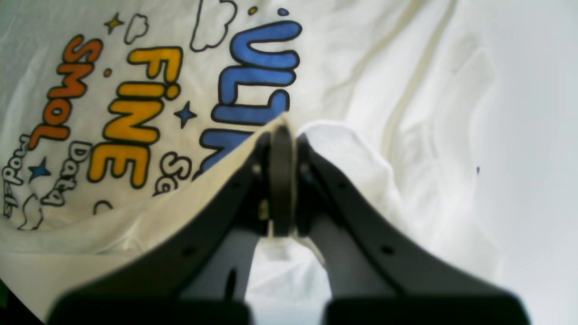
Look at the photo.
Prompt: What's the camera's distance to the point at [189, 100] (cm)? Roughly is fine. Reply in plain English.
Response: 23 centimeters, roughly.

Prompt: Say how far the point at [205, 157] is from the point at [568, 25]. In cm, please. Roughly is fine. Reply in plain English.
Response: ~28 centimeters

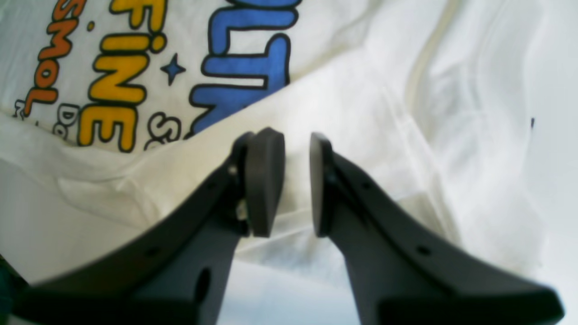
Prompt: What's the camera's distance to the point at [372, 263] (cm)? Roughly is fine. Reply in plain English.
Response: 7 centimeters, roughly.

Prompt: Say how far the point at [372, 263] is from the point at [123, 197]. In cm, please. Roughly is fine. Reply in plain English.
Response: ~19 centimeters

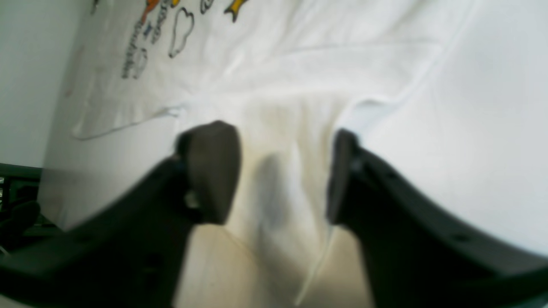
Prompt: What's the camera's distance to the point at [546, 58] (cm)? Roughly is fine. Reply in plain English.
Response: 7 centimeters, roughly.

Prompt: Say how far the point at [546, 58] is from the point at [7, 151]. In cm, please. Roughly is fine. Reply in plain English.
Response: ~85 centimeters

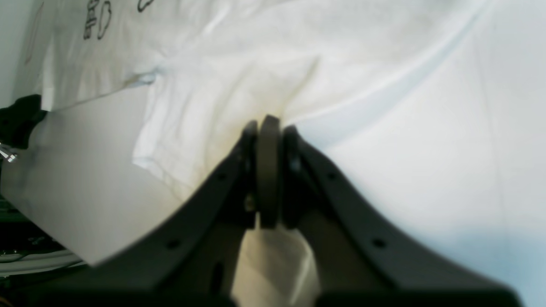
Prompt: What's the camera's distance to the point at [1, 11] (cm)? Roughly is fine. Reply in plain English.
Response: 56 centimeters, roughly.

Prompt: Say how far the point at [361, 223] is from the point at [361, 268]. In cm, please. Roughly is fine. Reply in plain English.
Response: ~1 centimeter

